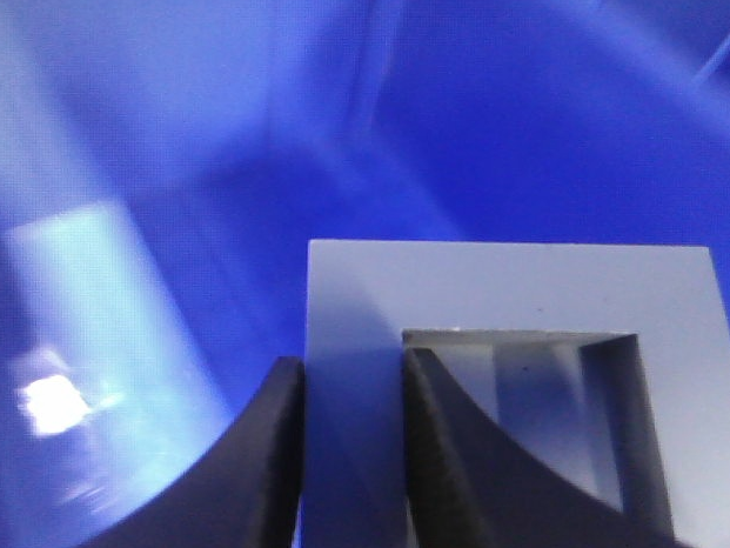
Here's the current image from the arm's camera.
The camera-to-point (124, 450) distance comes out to 0.269 metres.
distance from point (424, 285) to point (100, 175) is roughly 0.259 metres
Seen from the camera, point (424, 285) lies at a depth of 0.118 metres.
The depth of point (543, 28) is 0.272 metres.
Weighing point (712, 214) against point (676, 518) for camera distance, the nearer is point (676, 518).
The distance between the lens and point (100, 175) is 0.315 metres.
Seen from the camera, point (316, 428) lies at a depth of 0.109 metres.
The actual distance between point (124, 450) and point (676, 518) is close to 0.235 metres.
